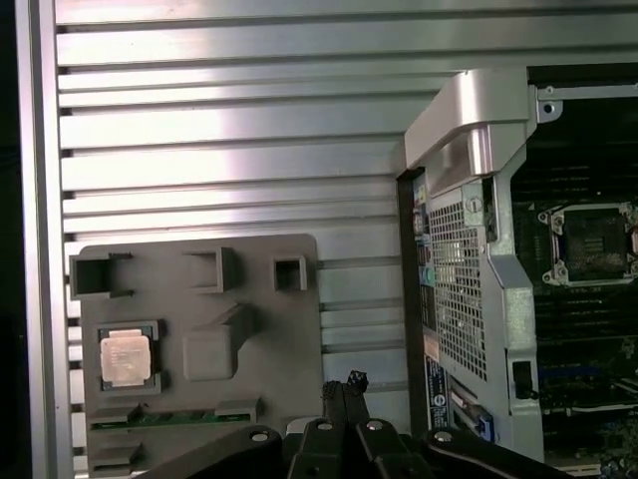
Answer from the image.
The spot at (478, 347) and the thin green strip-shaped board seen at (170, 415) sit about 27 centimetres from each other.
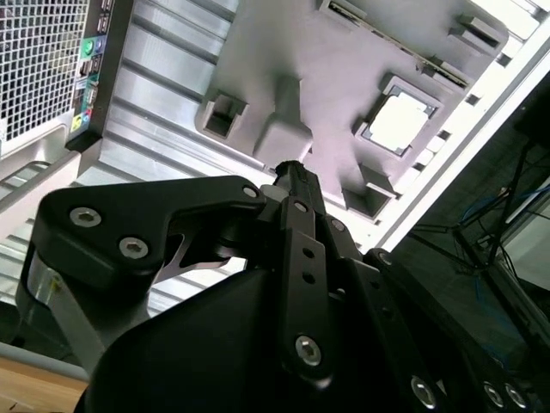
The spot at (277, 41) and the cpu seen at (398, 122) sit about 13 centimetres from each other.
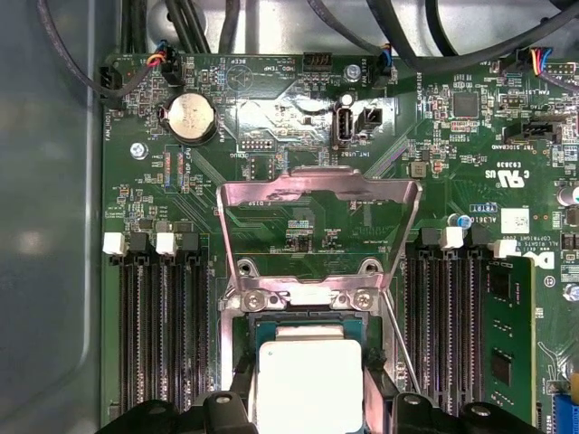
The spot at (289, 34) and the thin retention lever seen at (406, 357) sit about 16 centimetres from each other.
